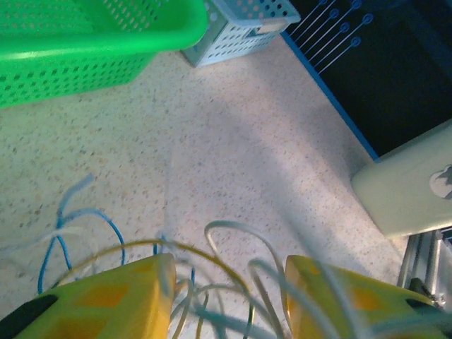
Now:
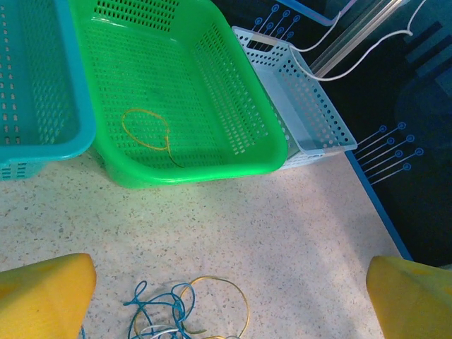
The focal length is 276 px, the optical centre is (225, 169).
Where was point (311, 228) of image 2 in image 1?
[262, 132]
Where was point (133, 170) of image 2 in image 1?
out of view
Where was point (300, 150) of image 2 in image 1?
[229, 22]
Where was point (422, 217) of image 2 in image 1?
[377, 97]
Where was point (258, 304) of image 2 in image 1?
[214, 245]
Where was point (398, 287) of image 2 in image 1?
on the gripper
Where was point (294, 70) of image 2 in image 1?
out of view
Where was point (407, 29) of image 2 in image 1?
out of view
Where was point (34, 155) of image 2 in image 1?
out of view
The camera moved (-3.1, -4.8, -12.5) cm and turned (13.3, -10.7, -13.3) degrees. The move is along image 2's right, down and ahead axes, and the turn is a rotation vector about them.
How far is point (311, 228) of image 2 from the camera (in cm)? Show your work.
Same point in image 1: (262, 132)
Lens distortion: small
Corrected for the turn = (262, 132) rotated by (-13.3, 10.7, 13.3) degrees = (317, 212)
Disparity in y = 212 - 228 = -16 px
Pixels from centre = 212 - 169 = 43 px
Depth = (focal length × move down - pixels from centre × move ahead) / disparity = (276 × (-4.8) - 43 × (-12.5)) / (-16) = (-1324.8 - (-537.5)) / (-16) = -787.3 / (-16) = 49.2 cm
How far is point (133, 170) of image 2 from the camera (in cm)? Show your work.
Same point in image 1: out of view, so can't triangulate
Estimated depth ≈ 24.4 cm
